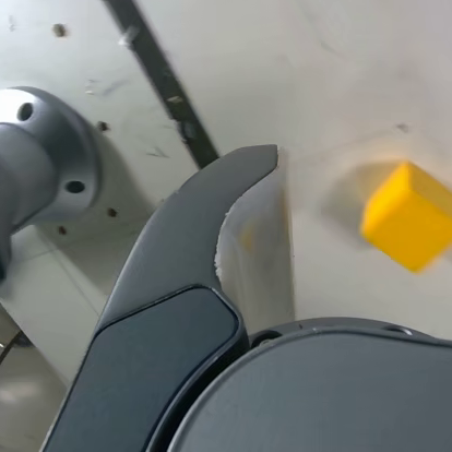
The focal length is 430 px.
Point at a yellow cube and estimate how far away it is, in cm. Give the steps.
Location: (413, 222)
Edges: (377, 190), (447, 247)
Size in the image = √((447 - 377)² + (247 - 190)²) = 90 px
Real size ≈ 5.3 cm
Depth = focal length × real size / size in the image = 430 × 5.3 / 90 = 25.3 cm
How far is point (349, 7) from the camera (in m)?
0.227
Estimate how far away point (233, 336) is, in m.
0.066
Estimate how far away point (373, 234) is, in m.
0.242
